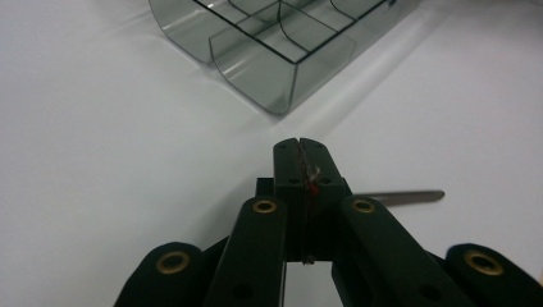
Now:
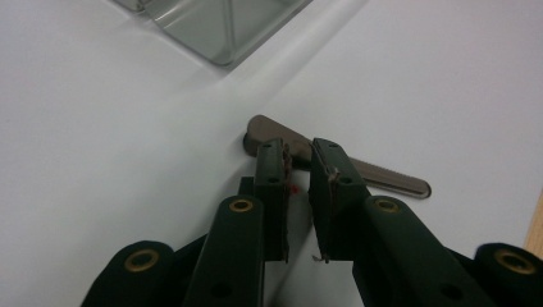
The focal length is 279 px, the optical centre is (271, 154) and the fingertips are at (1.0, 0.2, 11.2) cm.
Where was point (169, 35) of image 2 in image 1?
[232, 85]
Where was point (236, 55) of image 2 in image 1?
[289, 108]
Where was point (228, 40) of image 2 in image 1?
[286, 97]
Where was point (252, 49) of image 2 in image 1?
[301, 102]
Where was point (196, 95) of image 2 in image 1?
[252, 137]
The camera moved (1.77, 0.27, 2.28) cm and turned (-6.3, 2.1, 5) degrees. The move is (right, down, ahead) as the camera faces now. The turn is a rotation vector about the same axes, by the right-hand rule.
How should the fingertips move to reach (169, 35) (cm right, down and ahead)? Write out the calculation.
Match in image 1: (232, 85)
Lens distortion: small
With the camera's turn undone = (232, 85) rotated by (6.3, -2.1, -5) degrees = (213, 55)
Parallax in x = 213 - 169 = 44 px
Pixels from centre = 213 - 271 = -58 px
Depth = (focal length * move right - pixels from centre * move ahead) / parallax = (279 * 1.77 - (-58) * 2.28) / 44 = (493.83 - (-132.24)) / 44 = 626.07 / 44 = 14.2 cm
Right of the camera = (x - centre x) * depth / focal length = (169 - 271) * 14.2 / 279 = -5.2 cm
Down from the camera = (y - centre y) * depth / focal length = (35 - 154) * 14.2 / 279 = -6.1 cm
From the fingertips = (right, down, depth) - fingertips = (-5.2, -6.1, 14.2) - (1.0, 0.2, 11.2) = (-6.2, -6.3, 3.0) cm
Between the fingers? no
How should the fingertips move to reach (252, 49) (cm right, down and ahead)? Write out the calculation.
Match in image 1: (301, 102)
Lens distortion: small
With the camera's turn undone = (301, 102) rotated by (6.3, -2.1, -5) degrees = (285, 68)
Parallax in x = 285 - 252 = 33 px
Pixels from centre = 285 - 271 = 14 px
Depth = (focal length * move right - pixels from centre * move ahead) / parallax = (279 * 1.77 - 14 * 2.28) / 33 = (493.83 - 31.92) / 33 = 461.91 / 33 = 14.0 cm
Right of the camera = (x - centre x) * depth / focal length = (252 - 271) * 14.0 / 279 = -1.0 cm
Down from the camera = (y - centre y) * depth / focal length = (49 - 154) * 14.0 / 279 = -5.3 cm
From the fingertips = (right, down, depth) - fingertips = (-1.0, -5.3, 14.0) - (1.0, 0.2, 11.2) = (-2.0, -5.5, 2.8) cm
Between the fingers? no
